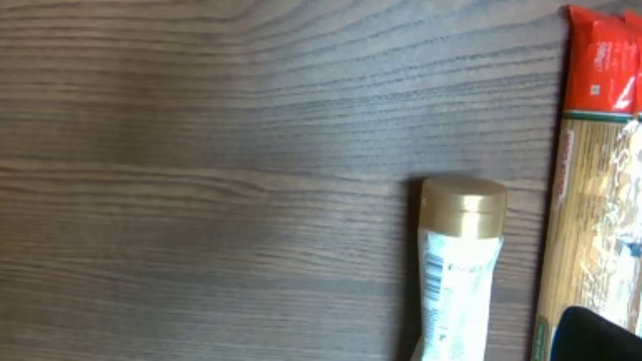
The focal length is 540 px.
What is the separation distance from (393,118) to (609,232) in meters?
0.143

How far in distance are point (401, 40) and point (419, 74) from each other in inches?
0.96

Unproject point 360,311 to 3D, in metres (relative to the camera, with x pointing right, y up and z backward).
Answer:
(0.025, -0.088, -0.375)

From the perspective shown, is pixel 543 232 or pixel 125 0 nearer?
pixel 125 0

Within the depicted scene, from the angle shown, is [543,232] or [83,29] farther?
[543,232]

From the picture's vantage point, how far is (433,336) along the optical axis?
0.326 m

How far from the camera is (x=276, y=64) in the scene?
0.347 metres

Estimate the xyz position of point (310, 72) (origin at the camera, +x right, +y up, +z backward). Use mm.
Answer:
(-8, 71, -349)

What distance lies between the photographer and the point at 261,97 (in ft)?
1.147

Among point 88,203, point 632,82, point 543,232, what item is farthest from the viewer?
point 543,232

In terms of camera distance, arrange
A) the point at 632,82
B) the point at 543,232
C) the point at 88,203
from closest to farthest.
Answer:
the point at 632,82 → the point at 88,203 → the point at 543,232

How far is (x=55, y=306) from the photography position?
0.360m

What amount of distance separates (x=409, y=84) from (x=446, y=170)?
0.202ft

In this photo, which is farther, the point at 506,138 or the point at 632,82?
the point at 506,138

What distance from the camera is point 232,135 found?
35.2 cm

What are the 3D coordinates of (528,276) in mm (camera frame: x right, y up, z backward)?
(136, -63, -380)

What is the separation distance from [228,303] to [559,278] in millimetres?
212

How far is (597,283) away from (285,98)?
221 millimetres

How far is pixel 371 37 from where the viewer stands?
0.349 m

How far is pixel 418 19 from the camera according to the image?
1.147 ft

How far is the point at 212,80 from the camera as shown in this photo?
1.133 feet

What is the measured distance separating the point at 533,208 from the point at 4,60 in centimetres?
36.4

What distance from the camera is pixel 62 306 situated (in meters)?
0.360
